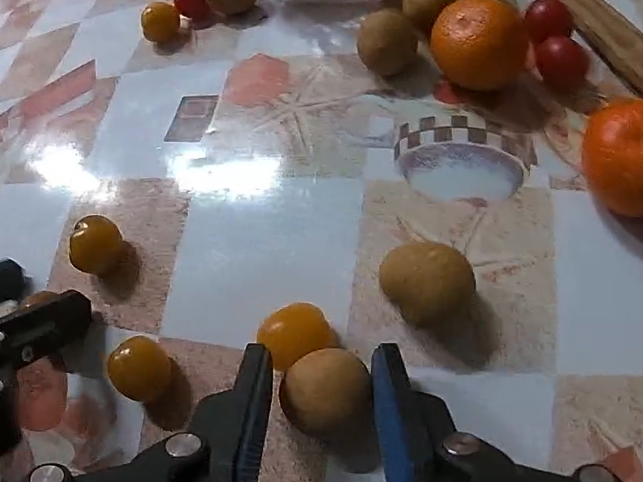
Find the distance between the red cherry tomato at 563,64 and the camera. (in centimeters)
14.6 cm
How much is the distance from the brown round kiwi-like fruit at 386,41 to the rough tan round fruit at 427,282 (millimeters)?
97 mm
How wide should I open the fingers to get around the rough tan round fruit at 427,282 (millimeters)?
25 mm
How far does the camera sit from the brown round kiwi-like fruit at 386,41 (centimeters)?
16.0 cm
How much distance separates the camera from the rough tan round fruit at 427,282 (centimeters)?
11.9 cm
